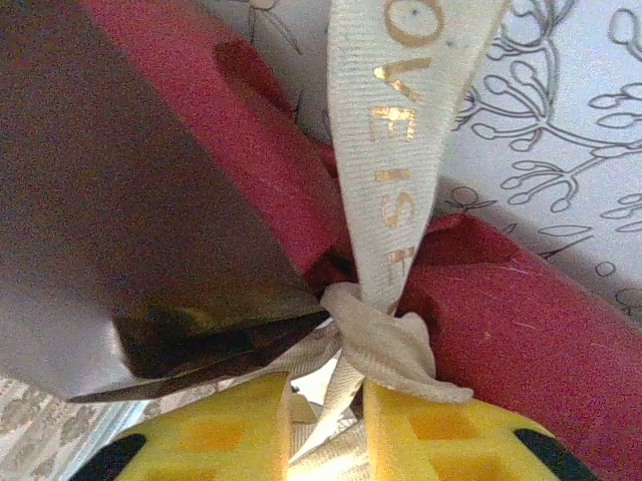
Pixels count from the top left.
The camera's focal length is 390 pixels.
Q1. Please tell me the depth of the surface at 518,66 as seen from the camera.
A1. 2.9 in.

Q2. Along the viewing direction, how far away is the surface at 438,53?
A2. 2.7 in.

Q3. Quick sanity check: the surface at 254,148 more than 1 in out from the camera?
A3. Yes.

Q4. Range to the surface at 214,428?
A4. 2.7 in.

